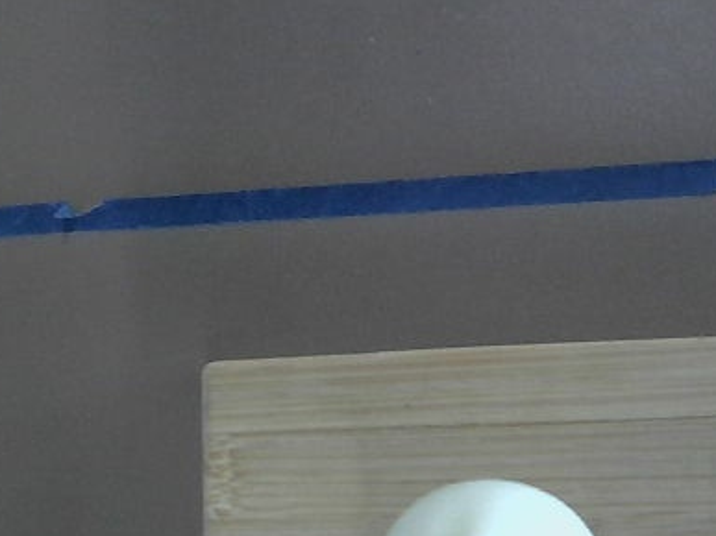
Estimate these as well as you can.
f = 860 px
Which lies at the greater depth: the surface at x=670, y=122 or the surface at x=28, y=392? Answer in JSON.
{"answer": "surface at x=28, y=392"}
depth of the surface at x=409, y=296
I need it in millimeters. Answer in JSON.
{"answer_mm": 250}
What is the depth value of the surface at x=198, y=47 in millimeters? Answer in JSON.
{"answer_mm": 271}
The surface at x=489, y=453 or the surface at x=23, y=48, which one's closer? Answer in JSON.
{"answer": "surface at x=489, y=453"}
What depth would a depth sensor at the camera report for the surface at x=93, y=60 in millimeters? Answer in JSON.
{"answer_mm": 278}
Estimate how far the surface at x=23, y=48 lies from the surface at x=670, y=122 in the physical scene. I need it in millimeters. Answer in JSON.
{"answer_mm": 206}
